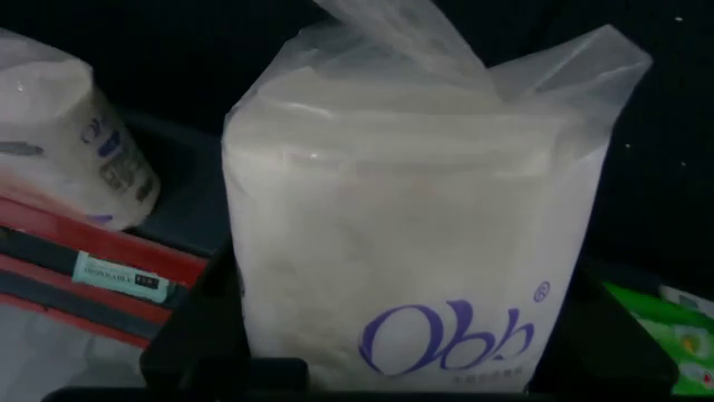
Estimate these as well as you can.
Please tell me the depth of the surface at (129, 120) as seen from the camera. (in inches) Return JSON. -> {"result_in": 16.5}
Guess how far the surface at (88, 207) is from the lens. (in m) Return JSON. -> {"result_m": 0.293}
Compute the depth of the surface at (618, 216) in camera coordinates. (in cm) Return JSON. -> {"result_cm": 43.6}
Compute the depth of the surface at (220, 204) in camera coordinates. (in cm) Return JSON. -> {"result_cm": 36.9}
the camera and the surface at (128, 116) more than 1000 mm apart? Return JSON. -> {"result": false}
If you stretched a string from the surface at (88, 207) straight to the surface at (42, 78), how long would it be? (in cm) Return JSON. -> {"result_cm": 11.1}
